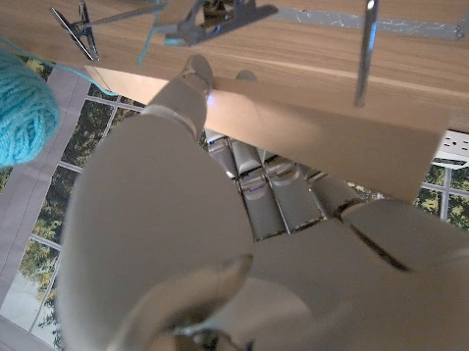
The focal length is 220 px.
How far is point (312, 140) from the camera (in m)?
0.096
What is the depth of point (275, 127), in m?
0.106
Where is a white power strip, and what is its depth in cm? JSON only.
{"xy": [461, 150], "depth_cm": 42.1}
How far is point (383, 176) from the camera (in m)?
0.085
